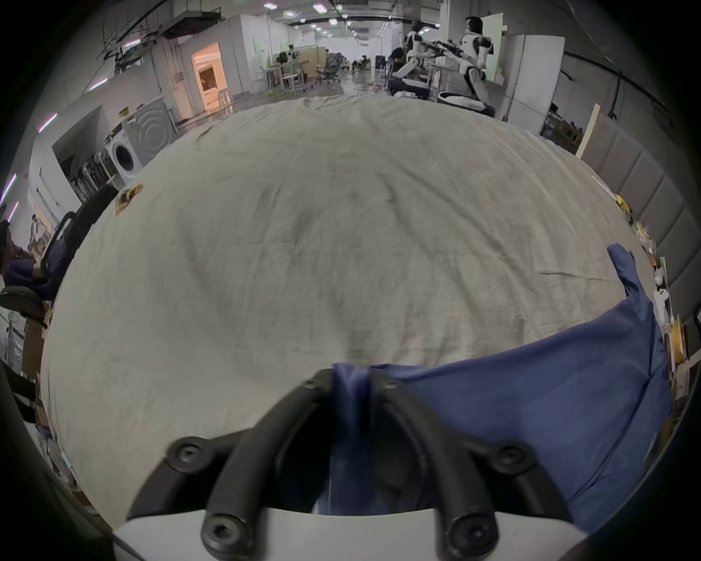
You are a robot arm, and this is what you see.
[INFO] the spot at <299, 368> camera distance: 4.5 in
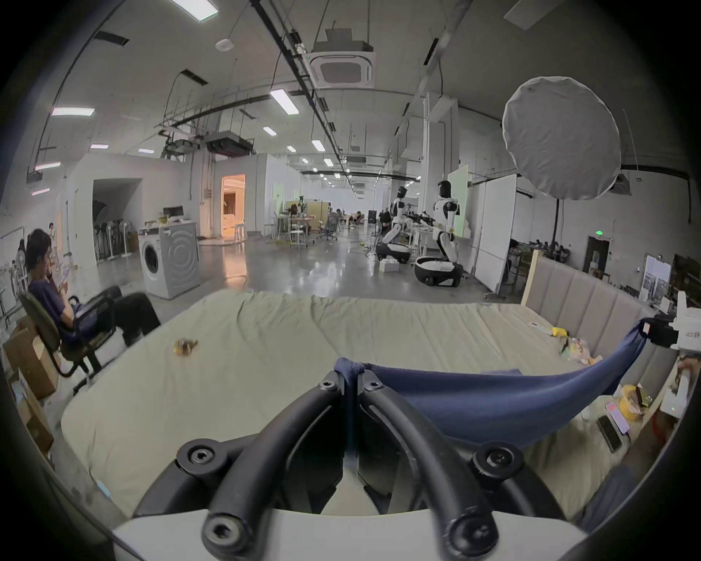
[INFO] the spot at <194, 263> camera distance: 82.1 in
